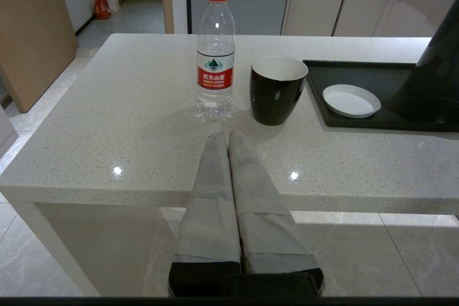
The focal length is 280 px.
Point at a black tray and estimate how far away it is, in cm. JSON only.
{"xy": [407, 113], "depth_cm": 51.6}
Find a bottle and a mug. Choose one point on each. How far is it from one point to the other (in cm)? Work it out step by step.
Bottle: at (216, 26), depth: about 41.1 cm
Mug: at (279, 72), depth: about 48.2 cm
Difference across the image: about 12.3 cm
Depth difference = 48.2 - 41.1 = 7.1 cm
Straight-line distance = sqrt(difference across the image^2 + depth difference^2) = sqrt(12.3^2 + 7.1^2) = 14.2 cm
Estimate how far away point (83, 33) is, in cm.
315.0
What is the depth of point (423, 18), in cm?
147.2
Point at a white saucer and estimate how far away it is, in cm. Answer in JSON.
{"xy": [351, 101], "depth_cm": 53.8}
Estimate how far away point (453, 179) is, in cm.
40.2
